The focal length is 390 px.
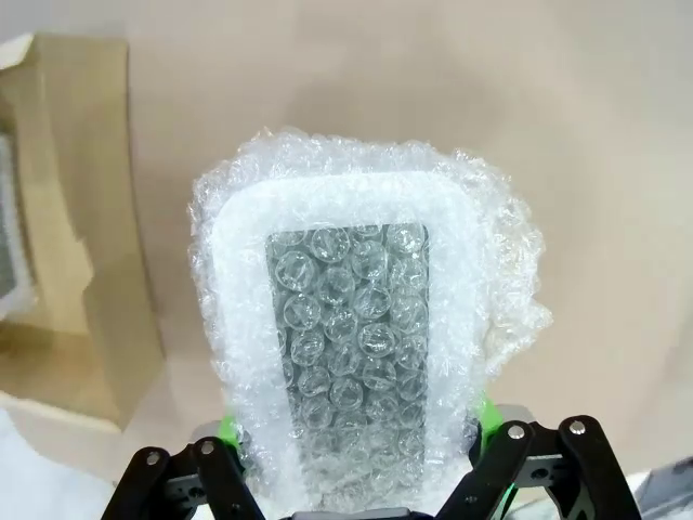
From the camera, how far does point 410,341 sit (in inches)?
3.92

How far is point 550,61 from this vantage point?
0.640 ft

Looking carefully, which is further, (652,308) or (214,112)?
(652,308)

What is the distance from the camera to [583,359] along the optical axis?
0.30 m

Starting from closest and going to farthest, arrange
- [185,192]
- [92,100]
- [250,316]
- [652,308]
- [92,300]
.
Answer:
[250,316] < [92,100] < [92,300] < [185,192] < [652,308]

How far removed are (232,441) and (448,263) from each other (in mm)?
82

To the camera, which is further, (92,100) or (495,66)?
(495,66)

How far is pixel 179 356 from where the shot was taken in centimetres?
29.0

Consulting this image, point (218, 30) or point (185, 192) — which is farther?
point (185, 192)

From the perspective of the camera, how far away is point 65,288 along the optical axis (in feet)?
0.85

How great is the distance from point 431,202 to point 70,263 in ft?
0.94

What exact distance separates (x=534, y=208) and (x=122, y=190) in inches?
10.41

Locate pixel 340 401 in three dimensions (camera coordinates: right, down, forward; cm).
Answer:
(-0.3, 3.7, 10.4)

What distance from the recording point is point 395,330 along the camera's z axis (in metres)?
0.10

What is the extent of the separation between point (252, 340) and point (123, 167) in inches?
7.16

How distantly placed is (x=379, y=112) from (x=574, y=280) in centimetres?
18.7

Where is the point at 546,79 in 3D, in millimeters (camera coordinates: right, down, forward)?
(119, -114, 201)

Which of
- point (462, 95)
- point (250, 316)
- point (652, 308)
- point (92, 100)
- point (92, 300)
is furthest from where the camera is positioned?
point (652, 308)

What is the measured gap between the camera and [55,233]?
0.785ft

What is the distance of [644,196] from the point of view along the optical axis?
0.761 ft

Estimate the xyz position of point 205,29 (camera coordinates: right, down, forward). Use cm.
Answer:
(-8.4, -13.7, 18.8)

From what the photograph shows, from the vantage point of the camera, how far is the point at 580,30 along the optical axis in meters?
0.18

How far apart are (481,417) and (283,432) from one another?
0.199 feet
